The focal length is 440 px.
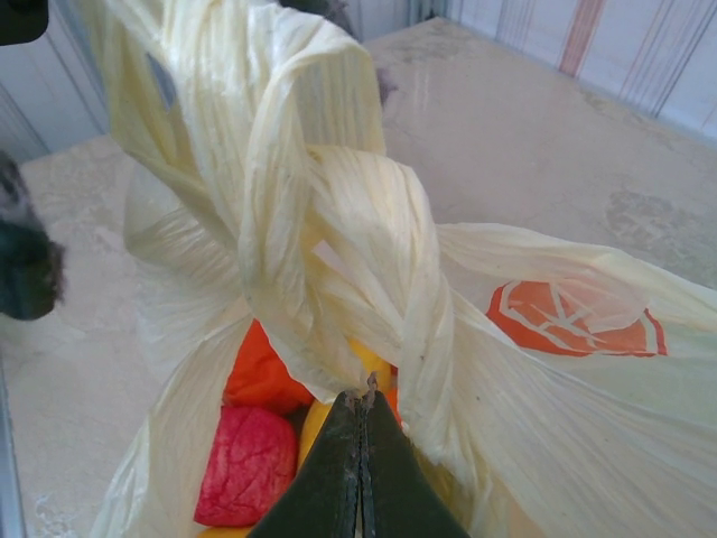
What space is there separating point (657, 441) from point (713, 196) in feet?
0.93

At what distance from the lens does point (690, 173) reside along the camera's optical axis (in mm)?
461

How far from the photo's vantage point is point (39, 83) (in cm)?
55.5

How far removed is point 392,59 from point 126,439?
59.0 centimetres

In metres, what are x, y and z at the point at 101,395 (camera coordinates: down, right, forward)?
(0.098, -0.195, 0.335)

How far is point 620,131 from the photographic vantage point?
51.3 centimetres

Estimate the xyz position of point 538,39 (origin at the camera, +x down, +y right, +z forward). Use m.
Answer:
(-0.337, 0.271, 0.651)

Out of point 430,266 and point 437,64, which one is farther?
point 437,64

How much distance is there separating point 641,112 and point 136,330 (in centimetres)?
63.2

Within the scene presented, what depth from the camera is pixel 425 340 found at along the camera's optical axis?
105 millimetres

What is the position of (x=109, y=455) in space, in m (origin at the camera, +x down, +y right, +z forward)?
(0.132, -0.172, 0.306)

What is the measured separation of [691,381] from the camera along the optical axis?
31.5 cm

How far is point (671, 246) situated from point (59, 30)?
71.5cm

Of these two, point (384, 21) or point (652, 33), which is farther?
point (384, 21)

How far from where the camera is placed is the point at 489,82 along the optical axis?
599 mm

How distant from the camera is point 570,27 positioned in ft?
1.98

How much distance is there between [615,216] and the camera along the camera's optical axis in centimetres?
42.6

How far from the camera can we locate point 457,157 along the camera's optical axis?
49.5 centimetres

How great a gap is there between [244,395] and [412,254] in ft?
0.71

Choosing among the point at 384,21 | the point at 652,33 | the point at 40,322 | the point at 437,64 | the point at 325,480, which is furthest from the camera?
the point at 384,21

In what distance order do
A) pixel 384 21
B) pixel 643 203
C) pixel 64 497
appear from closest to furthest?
1. pixel 64 497
2. pixel 643 203
3. pixel 384 21

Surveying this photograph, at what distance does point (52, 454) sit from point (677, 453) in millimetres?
422

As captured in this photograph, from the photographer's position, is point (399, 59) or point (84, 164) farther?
point (399, 59)
